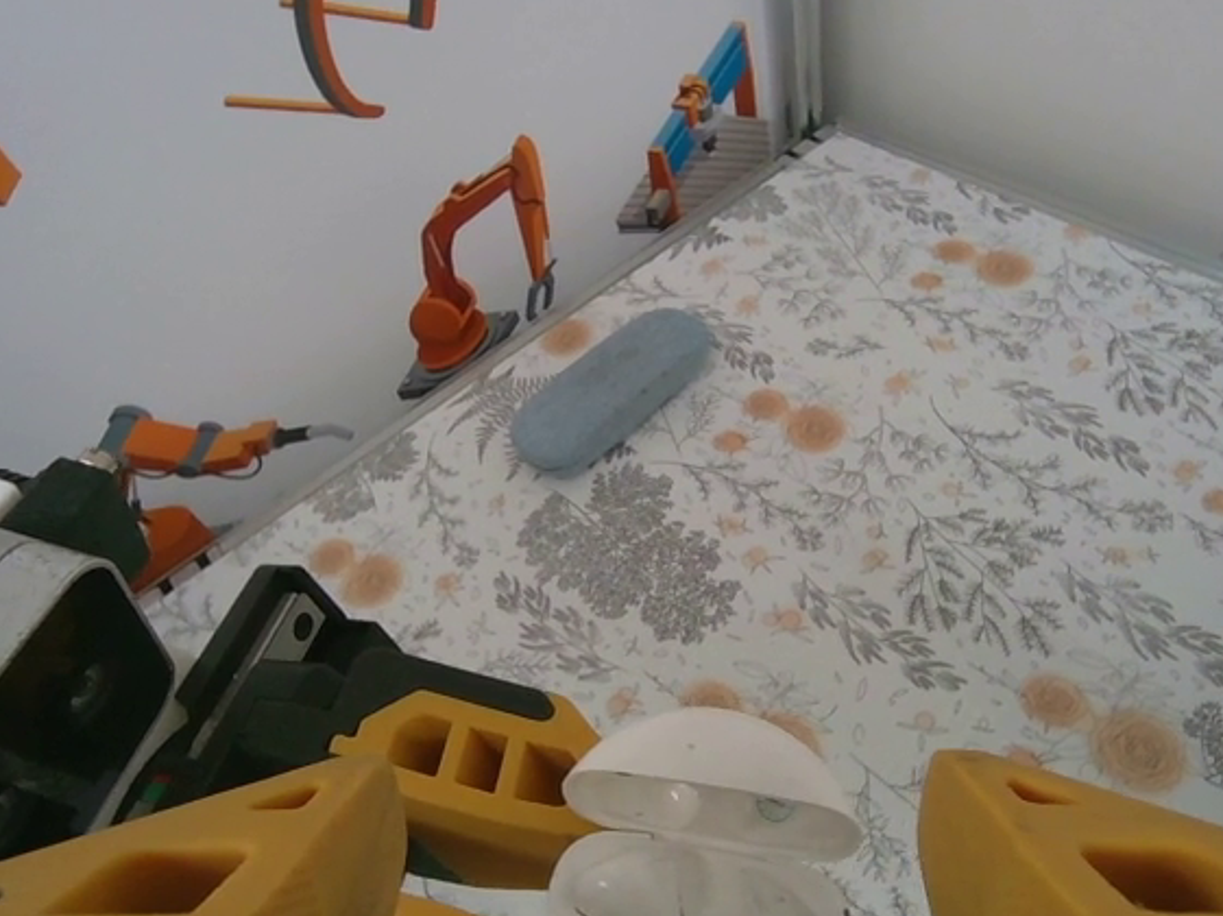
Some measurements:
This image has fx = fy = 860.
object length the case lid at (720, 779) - 41 mm.
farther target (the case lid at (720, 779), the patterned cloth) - The patterned cloth.
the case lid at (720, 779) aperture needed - 22 mm.
